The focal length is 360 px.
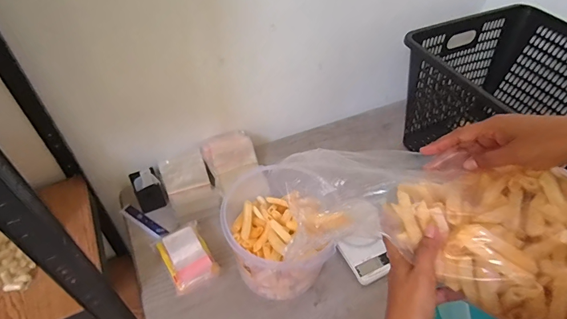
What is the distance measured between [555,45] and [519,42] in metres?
0.087

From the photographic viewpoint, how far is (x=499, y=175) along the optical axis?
41.2cm

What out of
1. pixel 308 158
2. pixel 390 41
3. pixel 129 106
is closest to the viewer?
pixel 308 158

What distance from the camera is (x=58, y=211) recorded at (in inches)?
27.29

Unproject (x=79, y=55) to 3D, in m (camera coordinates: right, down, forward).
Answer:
(-0.388, -0.197, 0.674)

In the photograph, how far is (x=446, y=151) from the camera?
423 mm

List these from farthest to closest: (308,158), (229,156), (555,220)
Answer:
1. (229,156)
2. (308,158)
3. (555,220)

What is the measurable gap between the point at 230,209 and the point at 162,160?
20.6cm

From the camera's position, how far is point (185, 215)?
0.786 meters

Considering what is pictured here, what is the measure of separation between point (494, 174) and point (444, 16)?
82.1cm

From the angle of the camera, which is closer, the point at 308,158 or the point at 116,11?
the point at 308,158

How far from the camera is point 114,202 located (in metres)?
0.918

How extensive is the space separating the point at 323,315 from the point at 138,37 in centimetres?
65.3

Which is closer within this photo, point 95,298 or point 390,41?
point 95,298

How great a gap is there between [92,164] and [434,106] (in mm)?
809

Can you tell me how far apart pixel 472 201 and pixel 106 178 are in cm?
77.7

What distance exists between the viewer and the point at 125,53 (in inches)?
28.04

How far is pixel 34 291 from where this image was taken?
0.605 m

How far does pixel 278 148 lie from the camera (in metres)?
0.944

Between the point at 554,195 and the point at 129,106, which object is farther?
the point at 129,106

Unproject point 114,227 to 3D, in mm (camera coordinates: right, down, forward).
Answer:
(-451, 182, 949)

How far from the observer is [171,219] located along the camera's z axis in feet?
2.672

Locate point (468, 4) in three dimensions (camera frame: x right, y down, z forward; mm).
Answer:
(530, -445, 1020)
